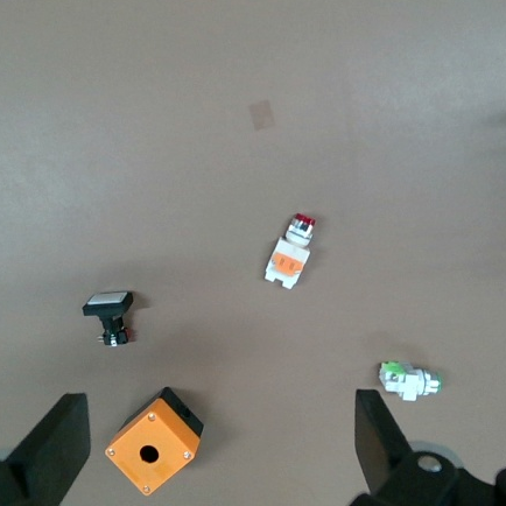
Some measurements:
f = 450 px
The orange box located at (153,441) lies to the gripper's left.
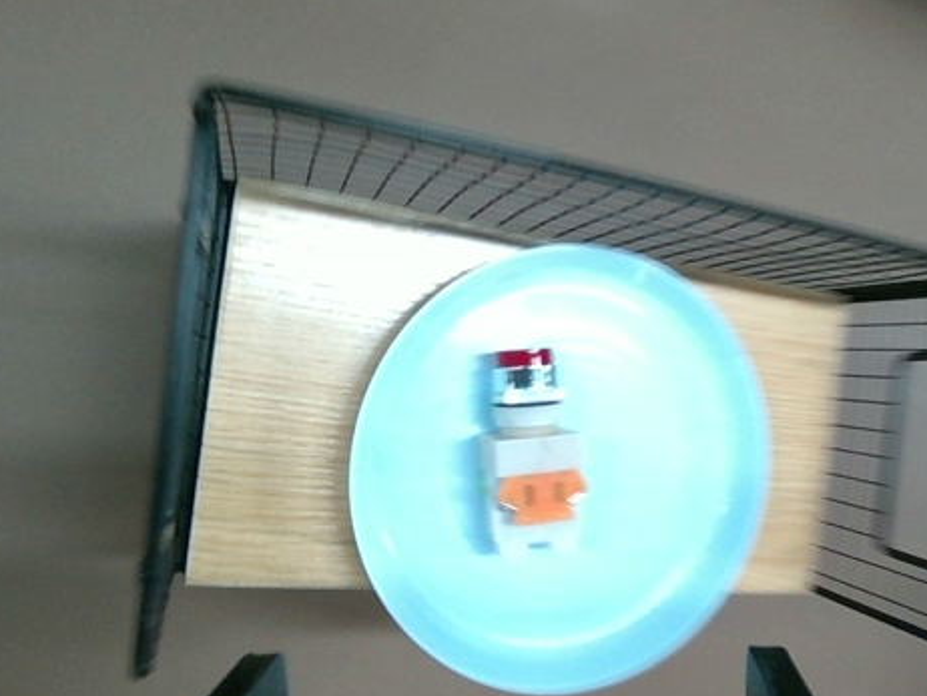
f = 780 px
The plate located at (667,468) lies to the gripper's right.
